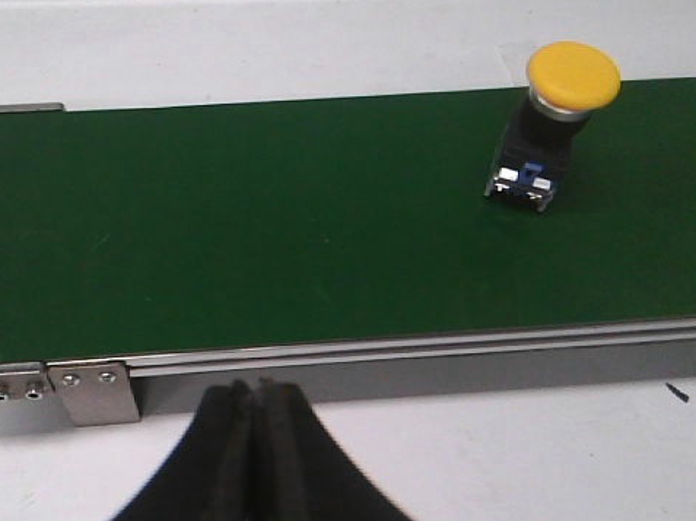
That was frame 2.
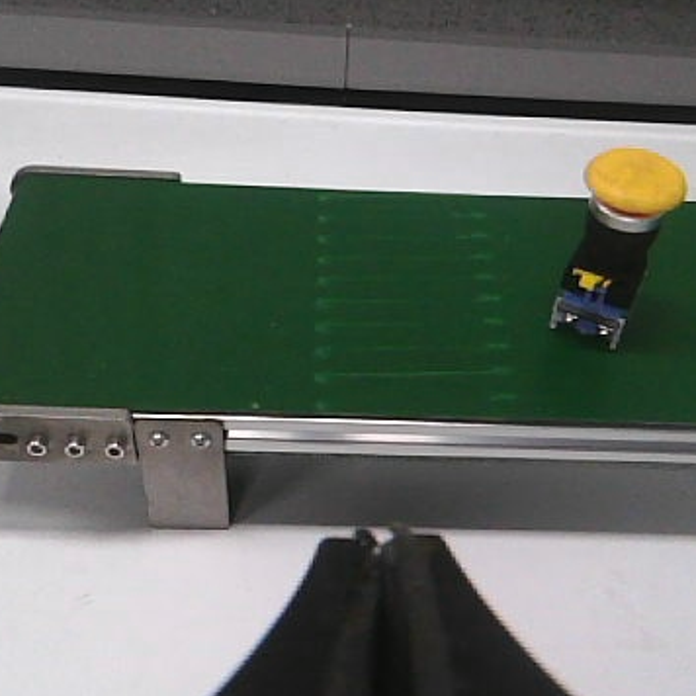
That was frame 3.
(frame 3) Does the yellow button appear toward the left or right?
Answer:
right
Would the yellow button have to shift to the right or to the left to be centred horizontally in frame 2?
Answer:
left
